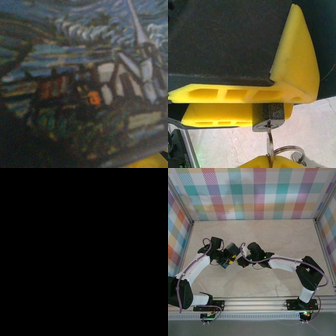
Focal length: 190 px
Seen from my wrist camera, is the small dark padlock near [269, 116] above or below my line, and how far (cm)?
Relative to where the jaws point in the wrist view, the small dark padlock near [269, 116] is 2.6 cm up.
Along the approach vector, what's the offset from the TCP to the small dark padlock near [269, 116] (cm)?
Measured along the approach axis, the fingertips are short of the small dark padlock near [269, 116] by 0.5 cm.
